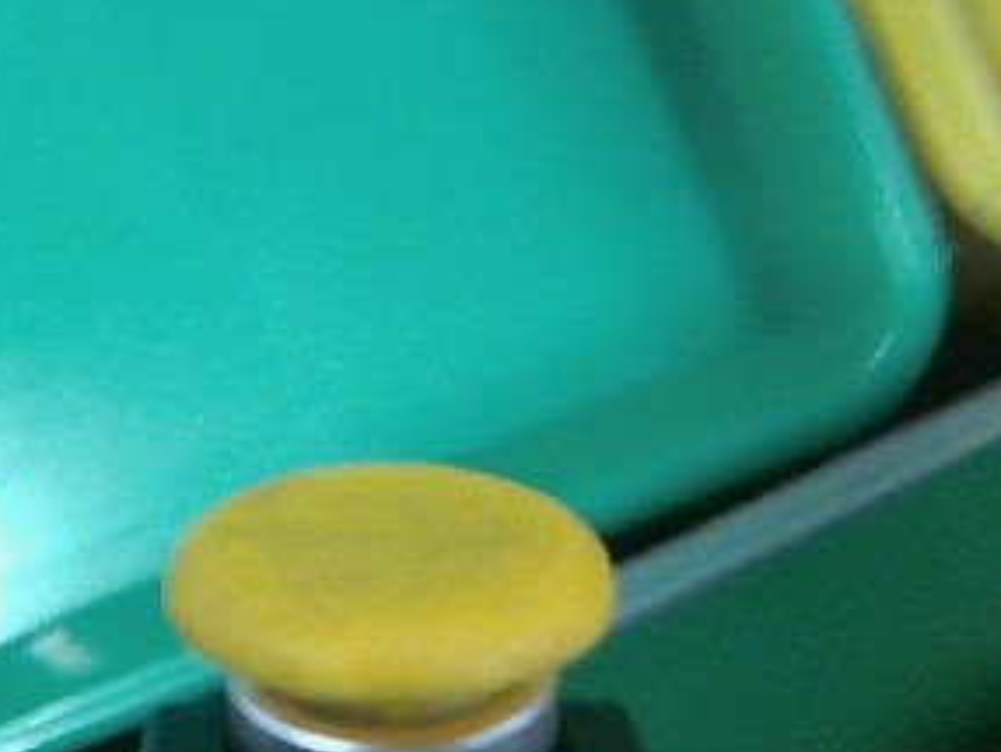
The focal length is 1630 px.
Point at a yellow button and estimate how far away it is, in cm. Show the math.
Pixel: (386, 592)
Edge pixels: (166, 596), (610, 596)
Apparent span = 610 - 166 = 444 px
True span ≈ 3.8 cm
Depth = focal length * true span / apparent span = 1630 * 3.8 / 444 = 14.0 cm
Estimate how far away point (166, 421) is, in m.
0.347
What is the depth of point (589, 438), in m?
0.331
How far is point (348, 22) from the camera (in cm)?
34.3
